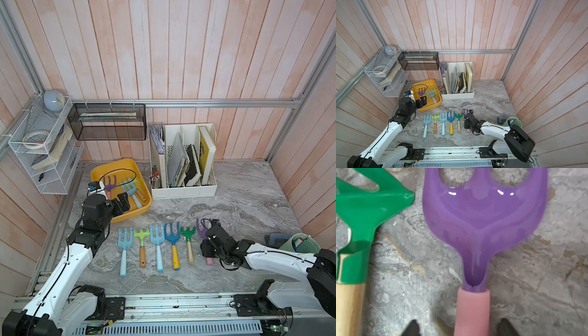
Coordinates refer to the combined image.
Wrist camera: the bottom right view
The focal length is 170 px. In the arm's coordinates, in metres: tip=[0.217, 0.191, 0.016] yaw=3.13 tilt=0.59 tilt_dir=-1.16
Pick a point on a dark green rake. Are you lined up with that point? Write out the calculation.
Dark green rake: pixel (359, 206)
Going straight down, the gripper lands at: (461, 329)
Gap right in the image ≈ -0.077 m
Gap up in the image ≈ 0.069 m
Image right, in the arm's axes = (cos(yaw), sin(yaw)) = (cos(3.13), sin(3.13)) = (-1.000, 0.012)
Image up, in the arm's axes = (-sin(yaw), cos(yaw)) = (-0.012, -1.000)
Move = gap right · image right + gap up · image up = -0.077 · (-1.000, 0.012) + 0.069 · (-0.012, -1.000) = (0.076, -0.070) m
Goal = tip + move = (0.217, 0.191) + (0.076, -0.070) = (0.293, 0.121) m
Length of the move = √(0.076² + (-0.070)²) = 0.103 m
Lined up (within 0.02 m)? 0.103 ≥ 0.02, so no
